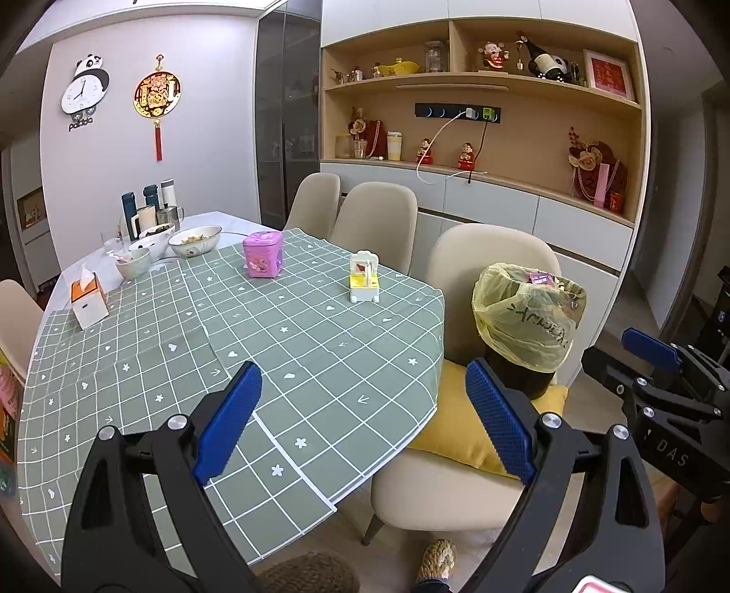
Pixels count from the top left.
Input: What's the range from the camera to point <409, 378> (millimeters)? Format: JSON
Output: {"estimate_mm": 372}
Input: how far away is point <334, 104> from the camera in this shot
I need it in millimeters. Format: JSON
Output: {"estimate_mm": 1452}
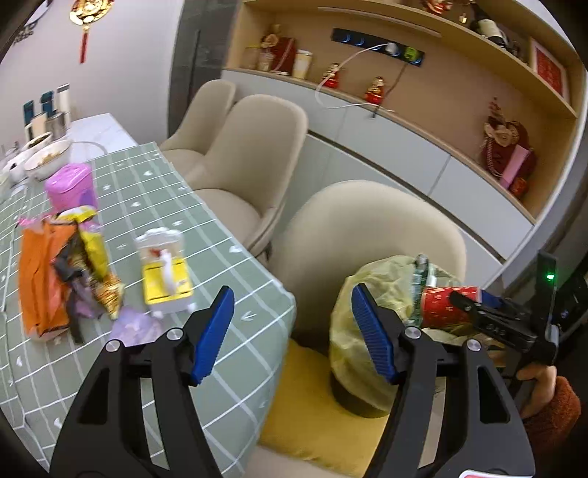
Input: What's the range from the camera to point <303, 375> (millimeters)? Format: JSON
Output: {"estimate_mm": 391}
Input: how far away is point <108, 151> from the camera in this shot
I need it in millimeters. Format: JSON
Output: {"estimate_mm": 448}
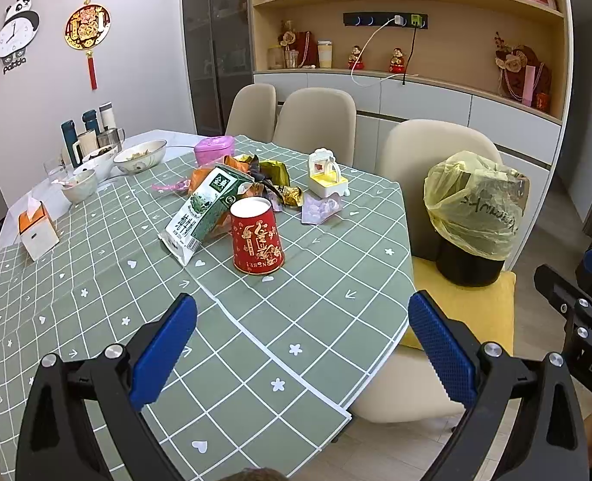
Input: What's the range from the camera to point <501, 115> (millimeters)? Format: JSON
Output: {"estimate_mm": 720}
Input: how far away is point <194, 31> from the camera in this shot
I need it in millimeters. Format: JSON
Output: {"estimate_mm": 1480}
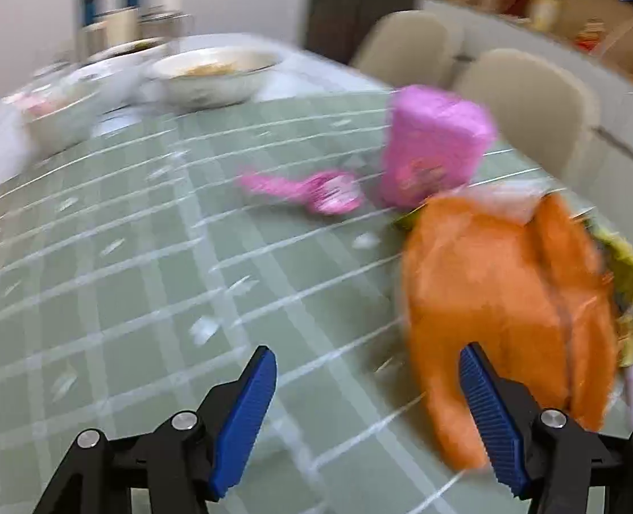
Input: What's the range from the camera to point <380, 379> (millimeters)? Format: JSON
Output: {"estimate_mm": 181}
Input: how far away is point <385, 473> from the camera in this shot
I need it in millimeters. Format: JSON
Output: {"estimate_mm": 144}
